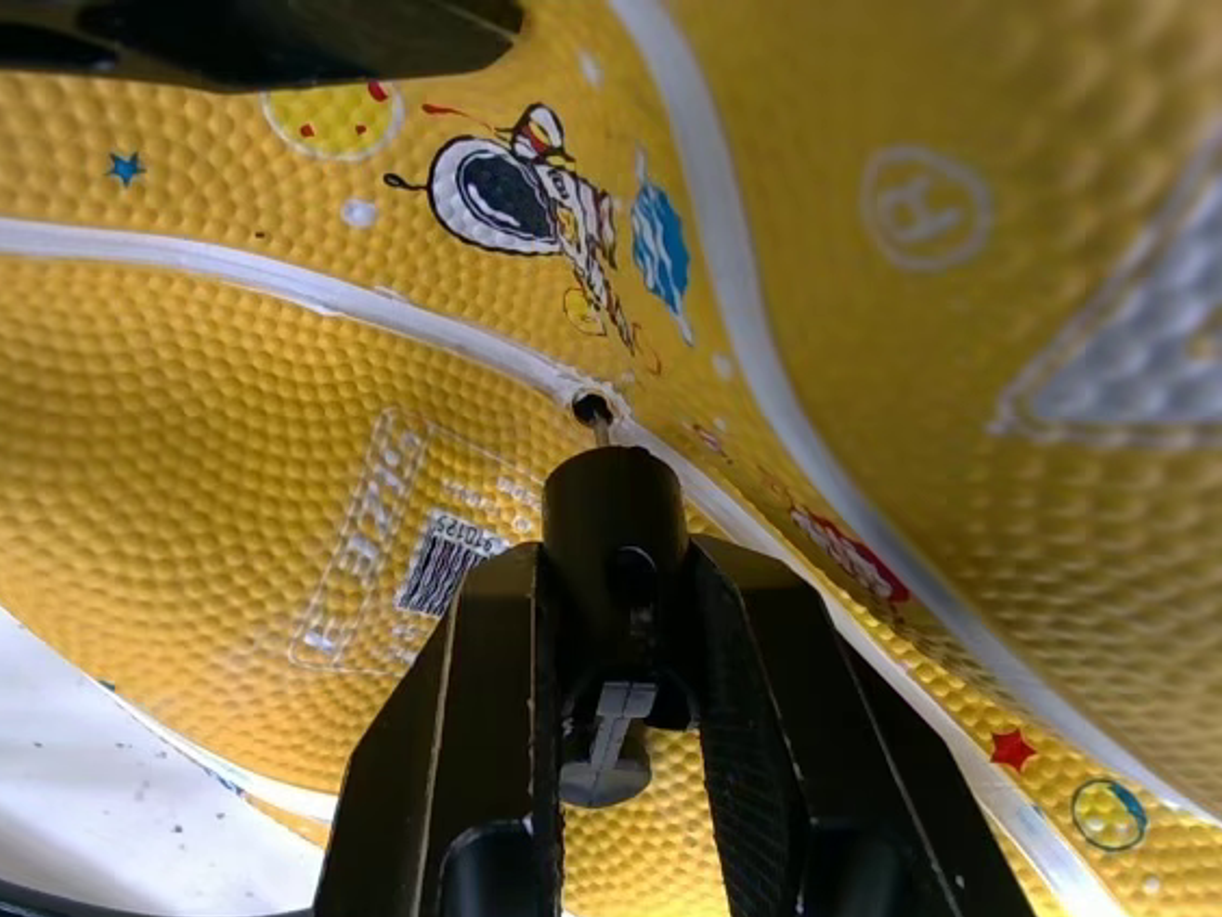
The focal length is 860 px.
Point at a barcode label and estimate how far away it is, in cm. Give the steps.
Position in the image: (456, 543)
Opposite edges: (433, 617), (471, 523)
Apparent span = √((471 − 433)² + (617 − 523)²) = 101 px
Physical span ≈ 1.4 cm
Depth = focal length × physical span ÷ apparent span = 860 × 1.4 ÷ 101 = 11.9 cm
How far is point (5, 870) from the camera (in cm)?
17.7
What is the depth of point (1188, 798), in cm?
7.7
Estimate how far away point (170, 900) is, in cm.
18.5
